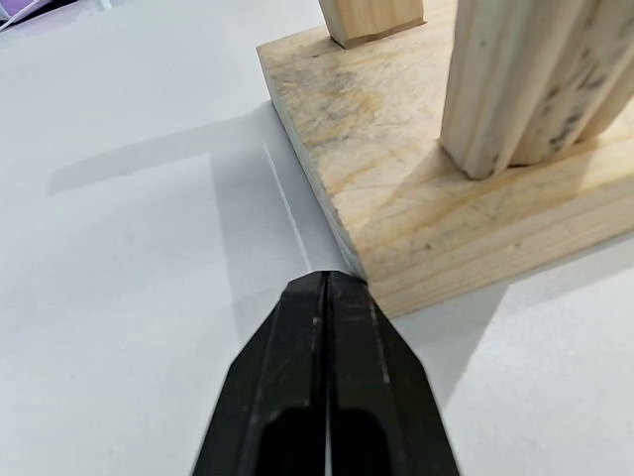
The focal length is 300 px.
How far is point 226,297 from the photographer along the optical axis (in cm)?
10.9

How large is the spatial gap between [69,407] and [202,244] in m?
0.068

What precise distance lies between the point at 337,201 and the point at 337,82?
0.068 metres

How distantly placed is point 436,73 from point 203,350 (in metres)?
0.132

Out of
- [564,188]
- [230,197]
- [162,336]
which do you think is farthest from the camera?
[230,197]

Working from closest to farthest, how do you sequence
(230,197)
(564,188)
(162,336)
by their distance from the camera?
(564,188) → (162,336) → (230,197)

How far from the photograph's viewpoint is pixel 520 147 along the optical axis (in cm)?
7.9

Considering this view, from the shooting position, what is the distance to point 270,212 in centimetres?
13.1

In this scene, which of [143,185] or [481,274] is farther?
[143,185]

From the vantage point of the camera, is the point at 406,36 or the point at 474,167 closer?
the point at 474,167

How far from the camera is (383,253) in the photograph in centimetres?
7.4

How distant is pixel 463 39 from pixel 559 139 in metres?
0.036

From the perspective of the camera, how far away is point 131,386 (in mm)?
96

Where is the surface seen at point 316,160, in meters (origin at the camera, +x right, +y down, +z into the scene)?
(-0.002, -0.033, 0.100)

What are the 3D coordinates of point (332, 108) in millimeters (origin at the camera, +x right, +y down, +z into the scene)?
(3, -58, 115)

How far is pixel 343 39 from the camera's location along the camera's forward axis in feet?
0.463

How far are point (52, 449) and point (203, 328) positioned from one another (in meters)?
0.055

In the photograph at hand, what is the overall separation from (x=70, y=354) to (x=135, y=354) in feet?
0.083

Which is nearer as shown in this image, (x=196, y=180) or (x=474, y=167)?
(x=474, y=167)

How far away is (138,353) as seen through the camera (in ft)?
0.334

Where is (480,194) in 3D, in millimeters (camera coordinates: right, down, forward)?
(44, -18, 84)

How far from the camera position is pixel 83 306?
115 mm

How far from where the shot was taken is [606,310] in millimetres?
88
